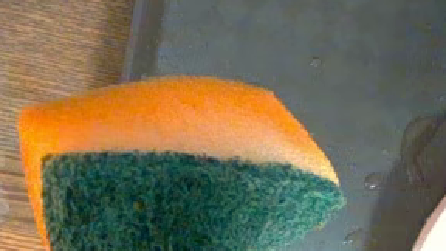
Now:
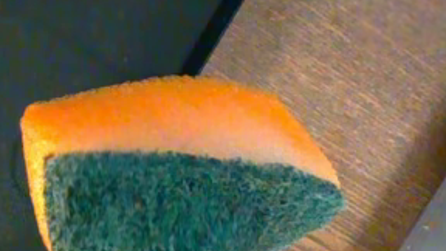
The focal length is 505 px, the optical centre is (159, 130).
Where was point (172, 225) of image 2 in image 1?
moved
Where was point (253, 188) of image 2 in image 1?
on the gripper
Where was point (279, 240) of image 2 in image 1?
on the gripper
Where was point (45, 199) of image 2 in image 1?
on the gripper
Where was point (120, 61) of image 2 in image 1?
out of view
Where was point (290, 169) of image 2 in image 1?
on the gripper
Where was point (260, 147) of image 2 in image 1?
on the gripper
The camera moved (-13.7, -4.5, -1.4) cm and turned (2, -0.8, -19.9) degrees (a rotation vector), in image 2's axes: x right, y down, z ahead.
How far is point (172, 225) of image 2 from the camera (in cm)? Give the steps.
In image 1: it moved, so can't triangulate
Depth ≈ 6.4 cm
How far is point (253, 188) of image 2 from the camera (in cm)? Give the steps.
In image 1: it moves with the camera, so can't triangulate
Depth ≈ 6.5 cm
